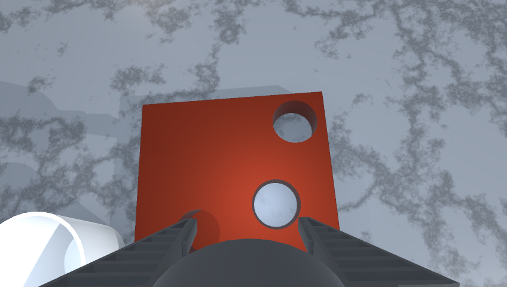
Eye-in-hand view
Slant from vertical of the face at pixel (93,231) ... 10°
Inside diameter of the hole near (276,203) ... 0.043 m
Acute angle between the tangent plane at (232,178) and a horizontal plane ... 0°
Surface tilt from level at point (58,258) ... 79°
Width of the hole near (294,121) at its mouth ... 0.042 m
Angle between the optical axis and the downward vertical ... 15°
